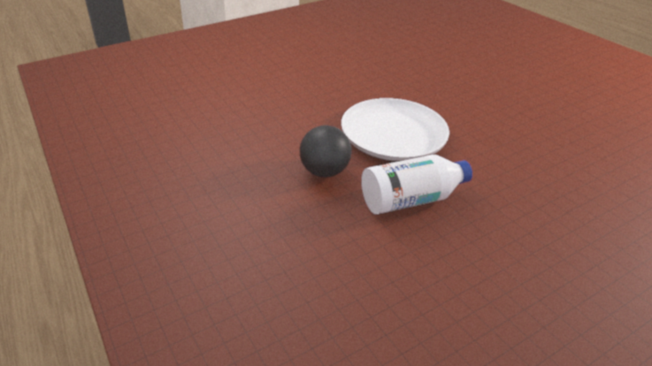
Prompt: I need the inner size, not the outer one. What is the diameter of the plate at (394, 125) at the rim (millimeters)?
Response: 163 millimetres.

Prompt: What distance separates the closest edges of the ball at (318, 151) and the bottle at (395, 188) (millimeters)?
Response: 31 millimetres.

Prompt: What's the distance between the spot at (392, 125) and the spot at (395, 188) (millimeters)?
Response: 221 millimetres.

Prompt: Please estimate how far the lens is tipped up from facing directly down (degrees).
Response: 50°.

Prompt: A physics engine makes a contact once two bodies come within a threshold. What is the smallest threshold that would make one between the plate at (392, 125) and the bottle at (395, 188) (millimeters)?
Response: 34 millimetres.

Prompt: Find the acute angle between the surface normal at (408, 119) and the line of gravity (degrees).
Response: 1°.

